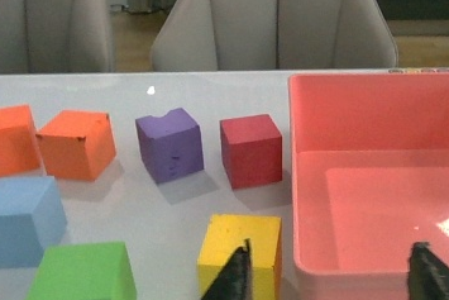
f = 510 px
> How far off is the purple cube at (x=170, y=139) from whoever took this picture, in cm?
55.9 centimetres
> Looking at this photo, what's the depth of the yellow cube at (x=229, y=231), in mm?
412 millimetres
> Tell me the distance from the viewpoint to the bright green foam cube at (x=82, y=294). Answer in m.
0.354 metres
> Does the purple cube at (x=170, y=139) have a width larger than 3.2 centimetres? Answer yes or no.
yes
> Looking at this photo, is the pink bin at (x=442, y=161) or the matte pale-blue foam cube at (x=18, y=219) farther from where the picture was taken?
the pink bin
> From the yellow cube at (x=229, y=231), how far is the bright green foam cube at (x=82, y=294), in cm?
12.0 centimetres
